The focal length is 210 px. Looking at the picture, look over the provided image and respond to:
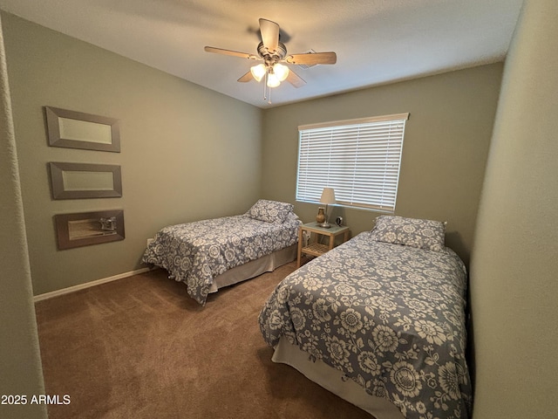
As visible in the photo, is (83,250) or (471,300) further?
(83,250)

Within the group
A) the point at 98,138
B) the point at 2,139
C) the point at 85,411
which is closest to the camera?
the point at 2,139

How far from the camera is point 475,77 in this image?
2146 mm

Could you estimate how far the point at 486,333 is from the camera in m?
0.91

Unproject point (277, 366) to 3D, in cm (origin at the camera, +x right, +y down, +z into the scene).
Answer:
(-1, 112, 152)

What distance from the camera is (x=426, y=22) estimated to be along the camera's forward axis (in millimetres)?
1612

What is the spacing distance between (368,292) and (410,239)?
1.25 meters

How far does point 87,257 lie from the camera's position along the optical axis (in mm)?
2322

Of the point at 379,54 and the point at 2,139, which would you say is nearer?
the point at 2,139

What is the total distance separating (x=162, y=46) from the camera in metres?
2.09

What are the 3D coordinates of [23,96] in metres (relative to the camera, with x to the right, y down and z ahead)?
(-2.22, -0.98, 1.84)

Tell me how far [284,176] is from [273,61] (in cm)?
206

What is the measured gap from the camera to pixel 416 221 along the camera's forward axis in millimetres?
2340

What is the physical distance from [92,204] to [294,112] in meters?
2.98

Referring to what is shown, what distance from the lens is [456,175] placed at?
231cm

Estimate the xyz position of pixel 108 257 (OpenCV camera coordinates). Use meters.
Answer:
(-1.97, 0.56, 2.46)

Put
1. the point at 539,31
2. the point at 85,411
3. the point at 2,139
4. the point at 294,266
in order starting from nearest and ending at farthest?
the point at 2,139 < the point at 539,31 < the point at 85,411 < the point at 294,266

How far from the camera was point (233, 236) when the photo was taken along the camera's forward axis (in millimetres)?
2457

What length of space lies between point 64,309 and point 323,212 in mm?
3043

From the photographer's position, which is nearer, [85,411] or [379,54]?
[85,411]

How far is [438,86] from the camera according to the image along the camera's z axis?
2.34m

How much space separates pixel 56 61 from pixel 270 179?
9.41 feet

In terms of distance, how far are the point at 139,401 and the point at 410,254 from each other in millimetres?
2267
